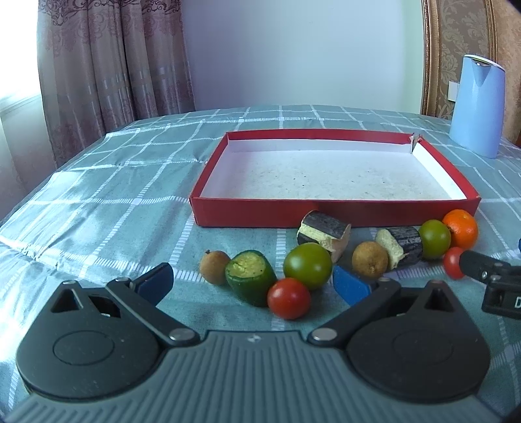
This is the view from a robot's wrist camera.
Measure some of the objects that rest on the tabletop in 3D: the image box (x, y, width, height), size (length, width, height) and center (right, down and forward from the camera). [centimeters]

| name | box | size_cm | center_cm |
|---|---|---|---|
| red tomato | [267, 278, 44, 42] | [2.7, 1.8, 2.5] | [1.8, 5.9, 14.7] |
| cucumber piece | [225, 250, 52, 57] | [3.1, 2.8, 2.7] | [-0.6, 4.9, 16.1] |

